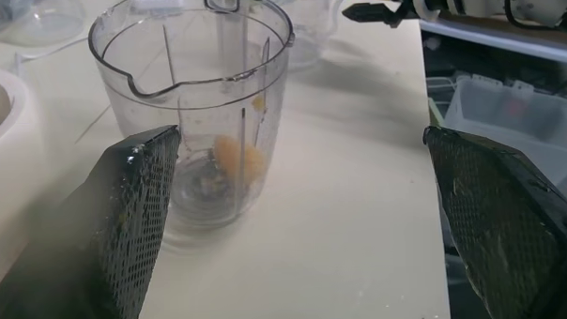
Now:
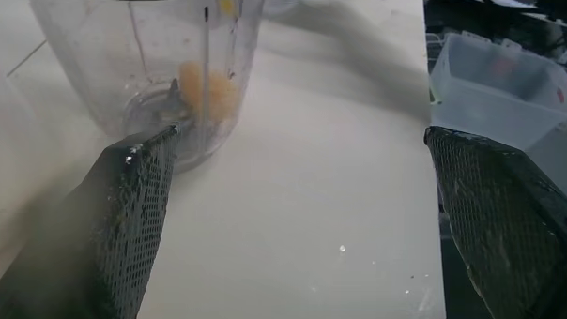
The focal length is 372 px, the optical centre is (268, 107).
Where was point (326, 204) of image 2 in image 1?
[343, 253]
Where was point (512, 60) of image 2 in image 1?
[524, 101]
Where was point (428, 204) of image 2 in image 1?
[434, 251]
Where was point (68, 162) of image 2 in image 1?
hidden
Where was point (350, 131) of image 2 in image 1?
[362, 187]
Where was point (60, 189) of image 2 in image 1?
hidden
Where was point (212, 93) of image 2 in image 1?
[245, 164]
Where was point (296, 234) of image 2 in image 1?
[318, 281]
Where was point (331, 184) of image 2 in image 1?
[347, 235]
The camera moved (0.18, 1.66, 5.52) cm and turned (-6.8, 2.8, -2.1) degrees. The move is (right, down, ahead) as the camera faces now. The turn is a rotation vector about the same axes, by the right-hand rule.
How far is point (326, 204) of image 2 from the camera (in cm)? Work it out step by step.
Same point in image 1: (343, 253)
Lens distortion: small
With the camera's turn undone = (343, 253) rotated by (6.8, -2.8, 2.1) degrees = (317, 205)
Disparity in x = 317 − 326 = -9 px, too small to triangulate
Depth by eye ≈ 26.9 cm
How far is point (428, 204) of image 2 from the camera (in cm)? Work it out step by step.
Same point in image 1: (434, 251)
Lens distortion: small
With the camera's turn undone = (434, 251) rotated by (6.8, -2.8, 2.1) degrees = (403, 205)
Disparity in x = 403 − 428 = -25 px
Pixels from centre = 403 − 268 = 135 px
Depth = (focal length × move right − pixels from centre × move ahead) ÷ disparity = (372 × 0.18 − 135 × 5.52) ÷ (-25) = (66.96 − 745.2) ÷ (-25) = -678.24 ÷ (-25) = 27.1 cm
